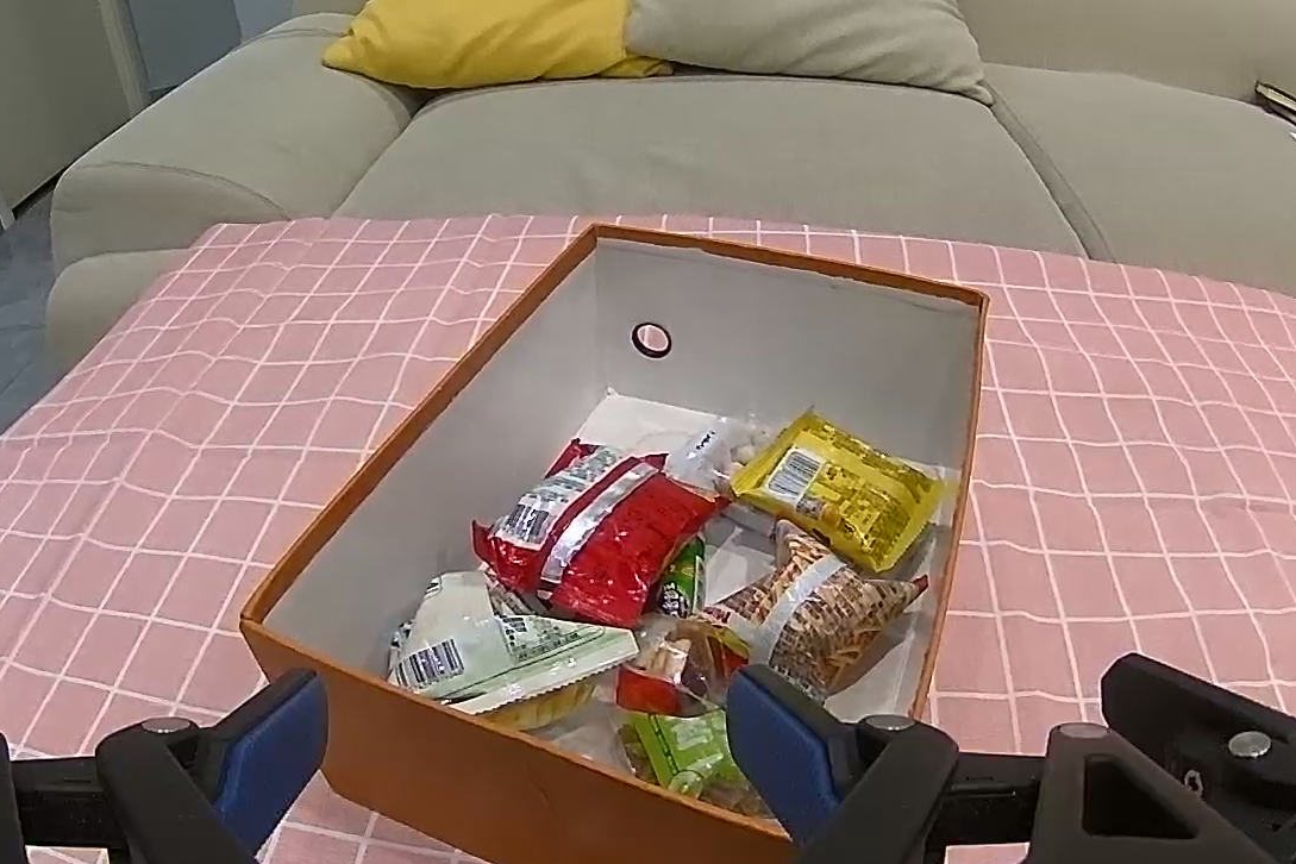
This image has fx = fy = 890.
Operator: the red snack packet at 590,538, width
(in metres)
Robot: Somewhere near 0.065 m.
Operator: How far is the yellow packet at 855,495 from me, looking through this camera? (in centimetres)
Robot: The yellow packet at 855,495 sits about 37.6 cm away.
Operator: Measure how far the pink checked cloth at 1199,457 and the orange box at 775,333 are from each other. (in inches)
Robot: Somewhere around 11.2 in.
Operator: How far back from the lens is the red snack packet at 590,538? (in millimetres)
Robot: About 357 mm.
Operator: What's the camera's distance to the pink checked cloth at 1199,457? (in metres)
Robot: I'd say 0.419 m.
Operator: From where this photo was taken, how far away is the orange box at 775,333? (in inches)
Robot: It's 17.2 in away.
